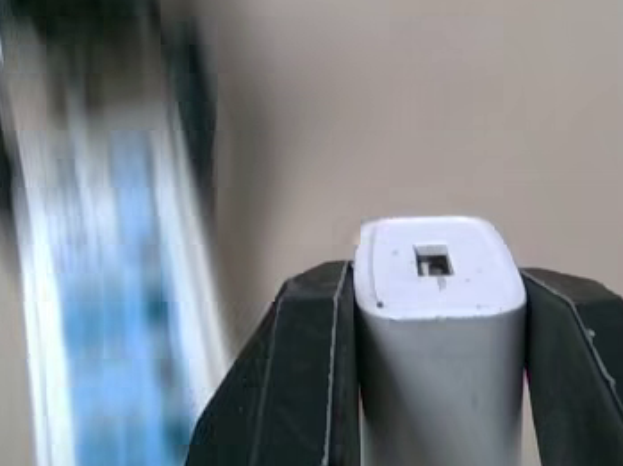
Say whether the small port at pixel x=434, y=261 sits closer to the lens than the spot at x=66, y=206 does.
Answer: Yep
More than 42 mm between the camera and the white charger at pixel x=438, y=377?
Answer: Yep
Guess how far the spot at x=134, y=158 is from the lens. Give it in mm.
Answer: 242 mm
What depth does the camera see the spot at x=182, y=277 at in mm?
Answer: 228 mm
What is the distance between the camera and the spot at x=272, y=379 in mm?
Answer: 68 mm
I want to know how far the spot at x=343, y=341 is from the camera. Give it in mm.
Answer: 73 mm
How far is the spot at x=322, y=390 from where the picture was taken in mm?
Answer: 66 mm
